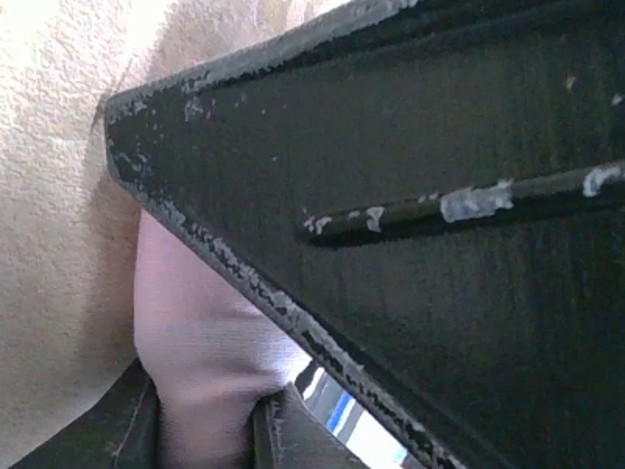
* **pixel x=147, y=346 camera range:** 11cm.
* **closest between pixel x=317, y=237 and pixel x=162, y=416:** Pixel x=317, y=237.
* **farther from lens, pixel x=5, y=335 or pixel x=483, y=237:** Pixel x=5, y=335.
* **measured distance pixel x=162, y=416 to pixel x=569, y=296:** 7cm.
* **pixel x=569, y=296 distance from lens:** 7cm.
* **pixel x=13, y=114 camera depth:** 8cm.
